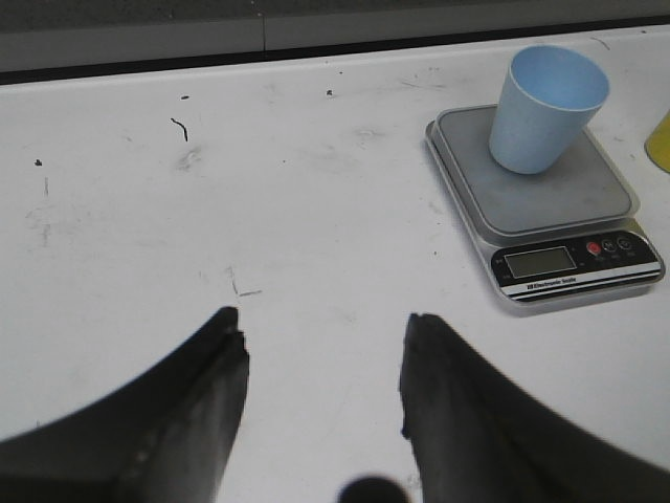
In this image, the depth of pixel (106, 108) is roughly 49.9 cm.
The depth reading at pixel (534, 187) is 43.2 cm.
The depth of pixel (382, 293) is 40.3 cm.
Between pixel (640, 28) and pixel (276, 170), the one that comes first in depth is pixel (276, 170).
